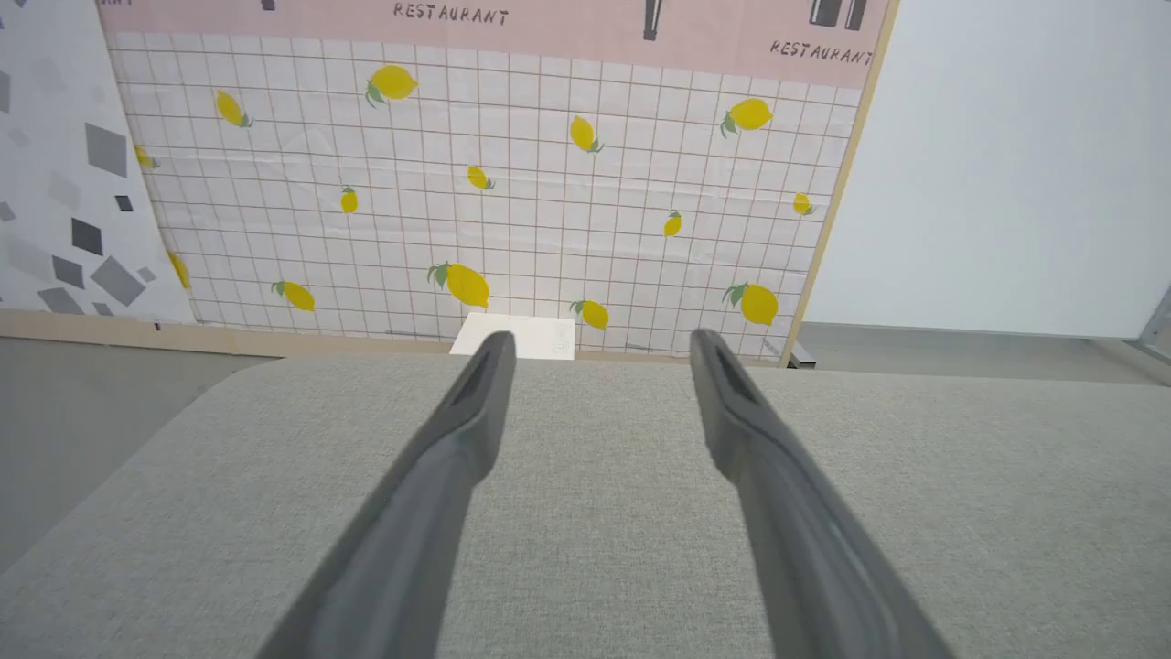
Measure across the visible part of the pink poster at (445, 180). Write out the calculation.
True size ≈ 125.9 cm
Endpoints: (146, 180), (836, 180)
Size in the image = 836 − 146 = 690 px
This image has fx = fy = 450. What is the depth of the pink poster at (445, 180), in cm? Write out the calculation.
Distance from the camera = focal length × true size / size in the image = 450 × 125.9 / 690 = 82.1 cm
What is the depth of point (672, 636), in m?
0.203
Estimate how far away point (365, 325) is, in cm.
94.7
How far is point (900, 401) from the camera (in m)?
0.389
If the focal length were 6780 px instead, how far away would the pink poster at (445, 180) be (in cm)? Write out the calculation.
Distance from the camera = focal length × true size / size in the image = 6780 × 125.9 / 690 = 1237.1 cm
